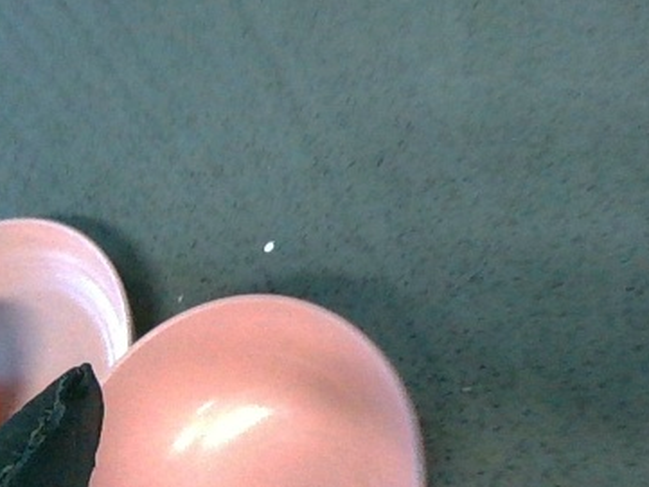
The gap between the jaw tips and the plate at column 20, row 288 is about 13 inches.
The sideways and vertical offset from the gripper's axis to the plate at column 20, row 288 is 7 inches left and 6 inches down.
